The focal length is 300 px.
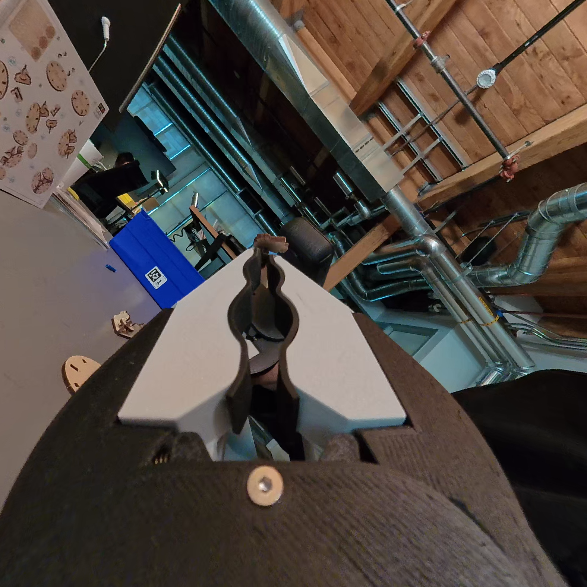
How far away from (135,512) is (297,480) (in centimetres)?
2.6

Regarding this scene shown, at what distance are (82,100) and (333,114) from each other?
285.2 cm

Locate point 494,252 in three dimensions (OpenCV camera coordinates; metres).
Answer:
(2.070, -0.453, 3.325)

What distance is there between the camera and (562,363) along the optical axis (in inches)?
116.23

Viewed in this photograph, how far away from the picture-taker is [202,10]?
12.150 ft

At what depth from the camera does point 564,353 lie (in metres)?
3.008

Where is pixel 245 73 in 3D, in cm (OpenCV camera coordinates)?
(-72.7, -321.1, 417.2)

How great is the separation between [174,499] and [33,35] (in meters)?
0.395

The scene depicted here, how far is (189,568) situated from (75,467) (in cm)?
2.9

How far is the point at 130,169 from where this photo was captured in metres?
2.115

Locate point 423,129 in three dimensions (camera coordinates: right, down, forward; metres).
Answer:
(1.261, -1.633, 3.012)

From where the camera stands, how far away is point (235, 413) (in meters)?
0.072

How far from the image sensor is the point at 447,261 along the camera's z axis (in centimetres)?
275.8

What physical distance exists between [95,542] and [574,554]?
282mm

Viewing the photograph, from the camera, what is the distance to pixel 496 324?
288.7cm

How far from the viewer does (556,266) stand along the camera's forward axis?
2904mm

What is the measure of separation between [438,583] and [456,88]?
2639 millimetres

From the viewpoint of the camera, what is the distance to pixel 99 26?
32.7 cm
